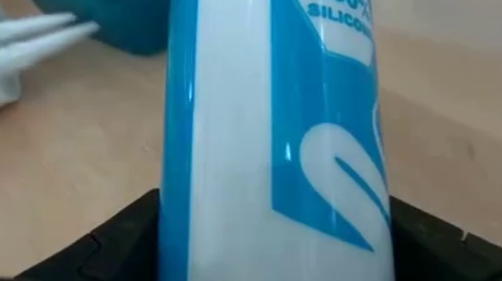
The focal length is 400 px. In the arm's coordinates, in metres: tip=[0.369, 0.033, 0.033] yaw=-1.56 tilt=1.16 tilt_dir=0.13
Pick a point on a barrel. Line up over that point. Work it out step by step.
Barrel: pixel (273, 190)
Where the gripper would land: (262, 198)
Offset right in the image ≈ 0.008 m
Offset up in the image ≈ -0.022 m
Image right, in the arm's axes = (cos(yaw), sin(yaw)) = (cos(-1.56), sin(-1.56)) = (0.011, -1.000)
Image up, in the arm's axes = (-sin(yaw), cos(yaw)) = (1.000, 0.011)
Move = offset right × image right + offset up × image up = 0.008 × (0.011, -1.000) + (-0.022) × (1.000, 0.011) = (-0.022, -0.008) m
Goal = tip + move = (0.369, 0.033) + (-0.022, -0.008) = (0.347, 0.025) m
Distance to move = √((-0.022)² + (-0.008)²) = 0.023 m
Lined up before the move (within 0.02 m)? 0.023 ≥ 0.02, so no
